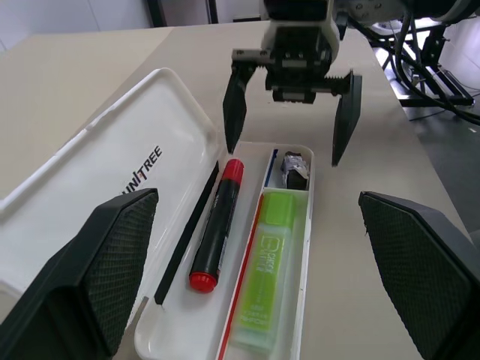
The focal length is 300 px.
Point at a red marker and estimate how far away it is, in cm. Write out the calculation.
Pixel: (218, 226)
Edges: (207, 223), (230, 228)
Size in pixels = sqrt((230 - 207)**2 + (228 - 223)**2) = 24 px
Real size ~ 1.7 cm
Distance from the camera = focal length * real size / size in pixels = 300 * 1.7 / 24 = 21.2 cm
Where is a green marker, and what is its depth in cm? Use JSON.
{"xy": [264, 281], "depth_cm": 18.1}
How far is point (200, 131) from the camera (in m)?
0.263
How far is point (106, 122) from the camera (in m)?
0.179
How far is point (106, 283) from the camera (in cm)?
6.5
